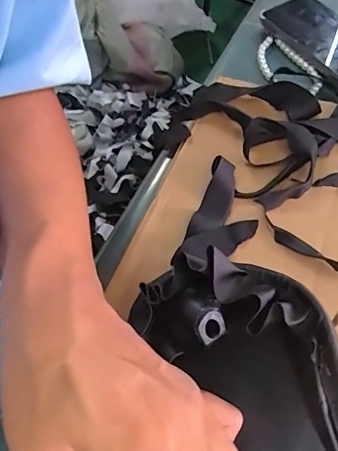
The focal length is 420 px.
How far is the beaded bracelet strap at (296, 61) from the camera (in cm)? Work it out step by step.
Opposite edges: (259, 45), (316, 94)
True span ≈ 7.5 cm
Span in the image = √((316 - 259)² + (94 - 45)²) = 75 px
Distance = focal length × true span / span in the image = 420 × 7.5 / 75 = 42.0 cm
